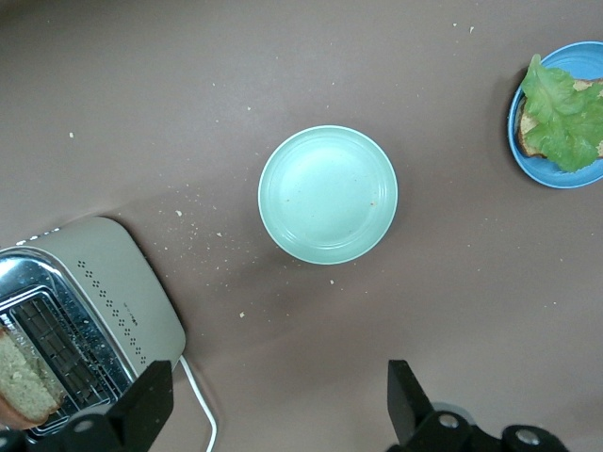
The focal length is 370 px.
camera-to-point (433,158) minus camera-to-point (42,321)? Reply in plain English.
Close to 15.5 cm.
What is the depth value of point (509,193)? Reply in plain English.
That's 55.1 cm.
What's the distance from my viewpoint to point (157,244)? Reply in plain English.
It's 54.2 cm away.
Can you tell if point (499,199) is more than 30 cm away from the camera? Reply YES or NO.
YES
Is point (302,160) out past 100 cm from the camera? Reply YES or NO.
NO
